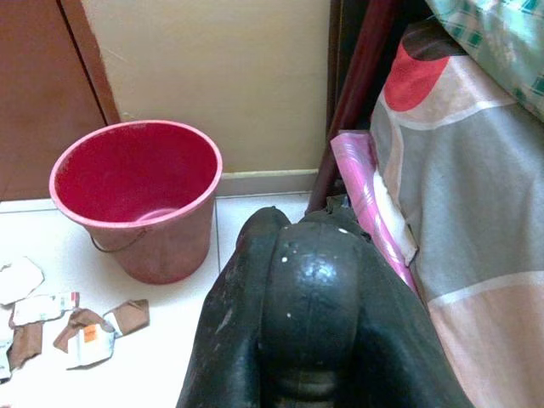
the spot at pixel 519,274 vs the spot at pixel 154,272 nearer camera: spot at pixel 519,274
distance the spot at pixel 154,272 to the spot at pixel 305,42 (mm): 558
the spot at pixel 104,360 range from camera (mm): 677
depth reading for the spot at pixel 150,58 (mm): 647
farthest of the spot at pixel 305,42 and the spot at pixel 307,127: spot at pixel 307,127
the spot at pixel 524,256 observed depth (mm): 337
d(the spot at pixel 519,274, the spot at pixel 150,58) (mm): 659
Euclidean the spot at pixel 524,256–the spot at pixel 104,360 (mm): 720
